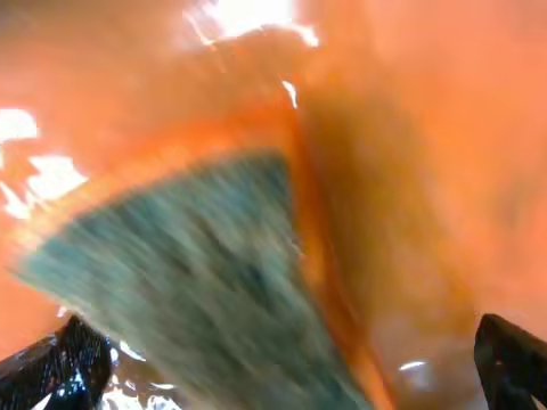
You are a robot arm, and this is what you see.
What's the z-distance of pixel column 400, row 349 from the camera? In cm, please. No need to be exact. Answer in JSON.
Answer: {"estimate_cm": 11}
How far away from the viewer does pixel column 498, row 26 sit? In cm, please. No need to be exact. Answer in JSON.
Answer: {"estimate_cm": 8}
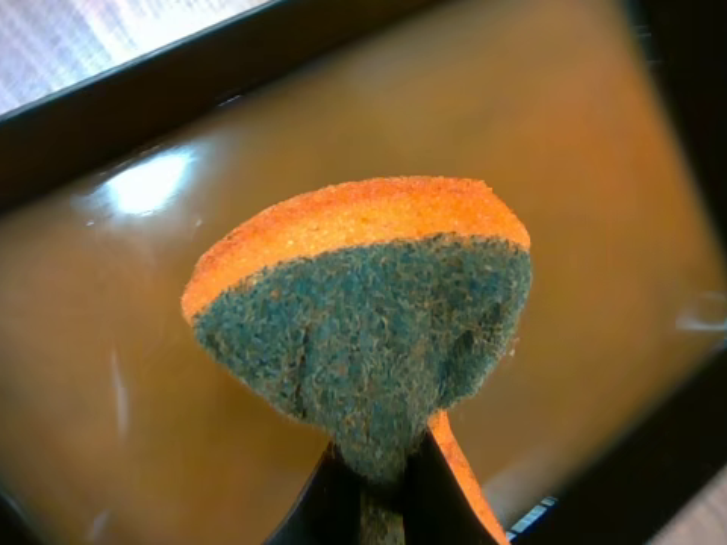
What's the z-distance of pixel column 705, row 373 from the camera? In cm, please. No need to be exact. Answer in JSON.
Answer: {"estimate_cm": 19}
How far away from the viewer does pixel column 689, row 476 sit? In cm, please. No need to be exact. Answer in JSON.
Answer: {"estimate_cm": 16}
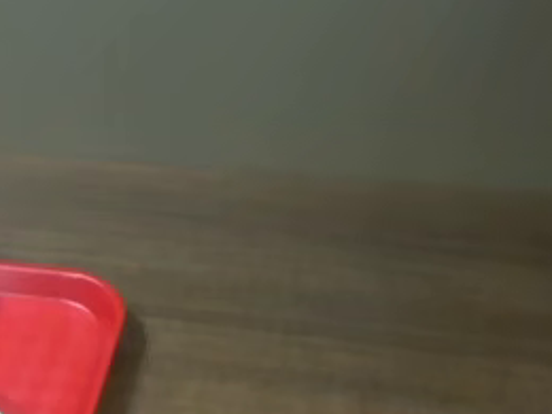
What's the z-distance of pixel column 404, row 385 from the camera? In cm, please. No need to be exact. Answer in JSON.
Answer: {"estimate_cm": 39}
How far away from the viewer does pixel column 521, row 75 sit? In cm, please. No need to be exact. Answer in JSON.
Answer: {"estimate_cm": 57}
